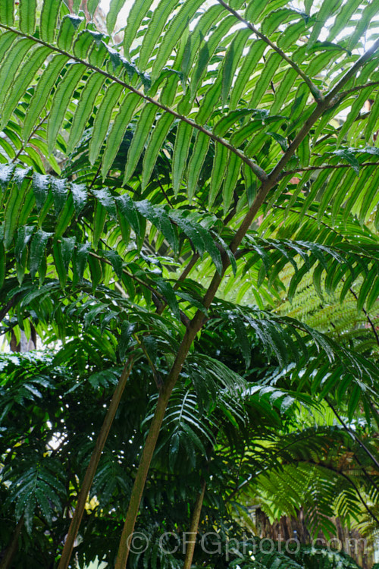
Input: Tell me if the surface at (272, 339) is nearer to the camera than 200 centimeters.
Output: yes
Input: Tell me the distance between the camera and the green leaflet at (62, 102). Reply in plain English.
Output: The camera sees the green leaflet at (62, 102) at a depth of 76.8 centimeters.
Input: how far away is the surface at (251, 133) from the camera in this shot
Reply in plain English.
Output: The camera sees the surface at (251, 133) at a depth of 82.0 centimeters.
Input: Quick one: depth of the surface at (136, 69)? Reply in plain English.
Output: From where the picture was taken, the surface at (136, 69) is about 73.1 centimeters away.
